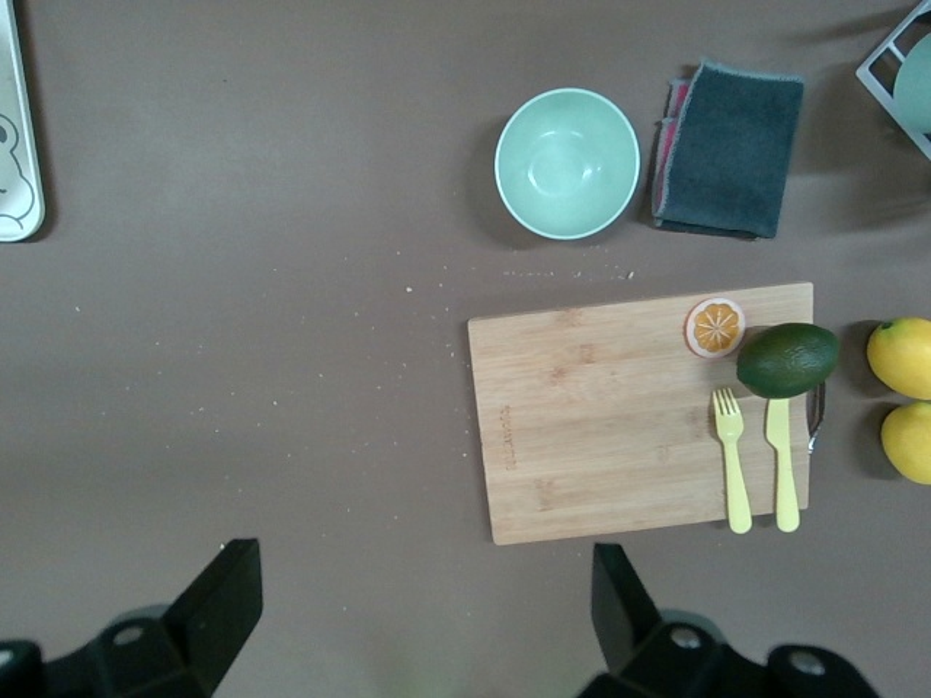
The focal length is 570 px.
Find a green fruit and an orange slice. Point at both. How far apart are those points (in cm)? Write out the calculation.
Green fruit: pixel (790, 356), depth ≈ 48.2 cm
Orange slice: pixel (716, 323), depth ≈ 52.8 cm
Offset across the image ≈ 5.4 cm
Depth offset = 52.8 - 48.2 = 4.6 cm
Straight-line distance = √(offset across the image² + depth offset²) = √(5.4² + 4.6²) = 7.1 cm
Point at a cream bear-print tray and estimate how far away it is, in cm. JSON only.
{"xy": [21, 188], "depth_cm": 50.7}
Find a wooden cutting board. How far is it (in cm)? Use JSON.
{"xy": [592, 396], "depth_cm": 54.7}
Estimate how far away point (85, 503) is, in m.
0.579
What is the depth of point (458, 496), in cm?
58.2
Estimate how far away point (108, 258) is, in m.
0.527
